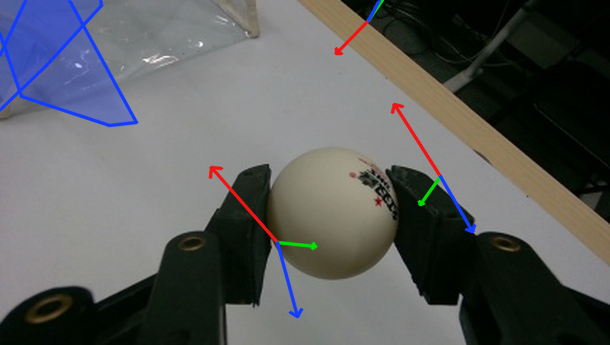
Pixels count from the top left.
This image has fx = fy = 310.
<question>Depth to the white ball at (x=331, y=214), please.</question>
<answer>7.9 cm</answer>
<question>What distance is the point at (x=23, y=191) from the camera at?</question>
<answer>21.1 cm</answer>
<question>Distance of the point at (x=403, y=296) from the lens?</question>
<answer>23.9 cm</answer>
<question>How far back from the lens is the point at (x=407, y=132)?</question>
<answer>33.0 cm</answer>
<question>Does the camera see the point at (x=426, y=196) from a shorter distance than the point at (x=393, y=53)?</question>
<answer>yes</answer>
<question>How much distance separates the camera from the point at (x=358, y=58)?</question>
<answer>37.6 cm</answer>
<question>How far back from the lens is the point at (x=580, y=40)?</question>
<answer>114.0 cm</answer>
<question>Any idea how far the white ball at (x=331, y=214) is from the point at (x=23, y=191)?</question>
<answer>23.7 cm</answer>
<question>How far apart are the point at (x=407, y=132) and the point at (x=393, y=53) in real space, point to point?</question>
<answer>16.4 cm</answer>
